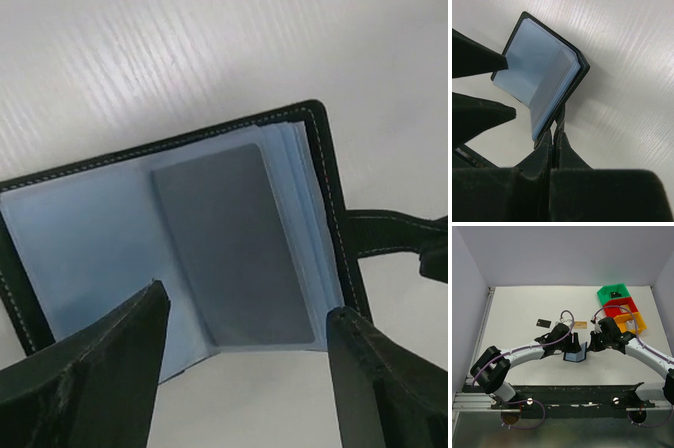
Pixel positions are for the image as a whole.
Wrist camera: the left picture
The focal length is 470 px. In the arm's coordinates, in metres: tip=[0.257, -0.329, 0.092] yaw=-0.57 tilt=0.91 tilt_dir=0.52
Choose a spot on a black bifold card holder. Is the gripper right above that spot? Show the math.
Black bifold card holder: pixel (83, 227)
Where the gripper would land: (175, 289)
Error right in the image ≈ -0.037 m
Error up in the image ≈ 0.028 m
Image right, in the arm's axes = (cos(yaw), sin(yaw)) = (cos(-0.57), sin(-0.57)) = (0.842, -0.540)
Image up, in the arm's axes = (-sin(yaw), cos(yaw)) = (0.540, 0.842)
Move = error right * image right + error up * image up = -0.037 * (0.842, -0.540) + 0.028 * (0.540, 0.842) = (-0.016, 0.044) m
New position = tip + move = (0.257, -0.329) + (-0.016, 0.044) = (0.241, -0.285) m
Distance to move = sqrt((-0.016)^2 + 0.044^2) = 0.047 m
Lined up (within 0.02 m)? 0.047 >= 0.02, so no
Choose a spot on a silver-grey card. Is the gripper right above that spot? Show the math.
Silver-grey card: pixel (231, 246)
Where the gripper would land: (175, 289)
Error right in the image ≈ 0.015 m
Error up in the image ≈ 0.021 m
Image right, in the arm's axes = (cos(yaw), sin(yaw)) = (cos(-0.57), sin(-0.57)) = (0.842, -0.540)
Image up, in the arm's axes = (-sin(yaw), cos(yaw)) = (0.540, 0.842)
Move = error right * image right + error up * image up = 0.015 * (0.842, -0.540) + 0.021 * (0.540, 0.842) = (0.024, 0.010) m
New position = tip + move = (0.257, -0.329) + (0.024, 0.010) = (0.281, -0.319) m
Distance to move = sqrt(0.024^2 + 0.010^2) = 0.026 m
Lined up (within 0.02 m)? 0.026 >= 0.02, so no
